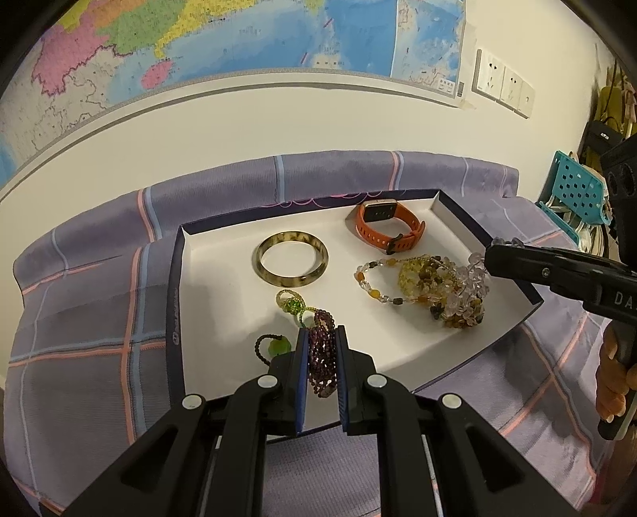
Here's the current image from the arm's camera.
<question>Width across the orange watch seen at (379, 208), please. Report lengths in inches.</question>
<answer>2.7 in</answer>
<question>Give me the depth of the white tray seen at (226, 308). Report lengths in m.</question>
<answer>0.176 m</answer>
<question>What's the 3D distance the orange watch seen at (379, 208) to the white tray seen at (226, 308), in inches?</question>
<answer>7.0 in</answer>
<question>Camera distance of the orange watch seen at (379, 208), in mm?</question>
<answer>245 mm</answer>
